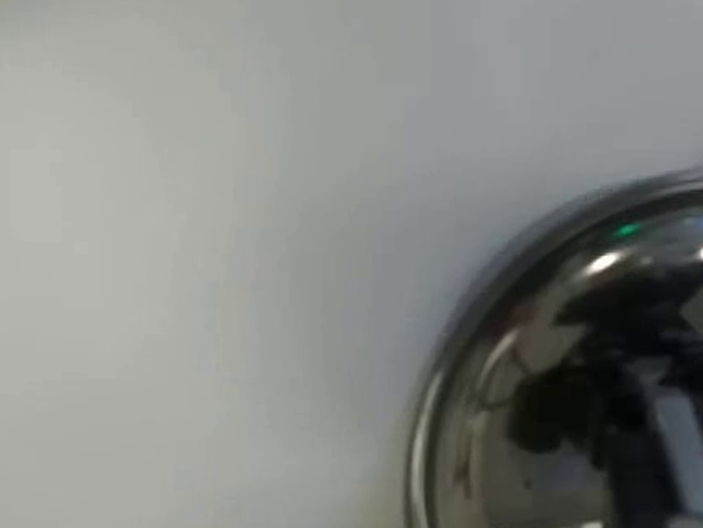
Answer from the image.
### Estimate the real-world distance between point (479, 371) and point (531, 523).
2.7 cm

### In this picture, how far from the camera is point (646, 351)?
18.4 cm

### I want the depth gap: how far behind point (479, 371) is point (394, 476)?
4.2 cm

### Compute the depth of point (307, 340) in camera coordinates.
22.5 cm

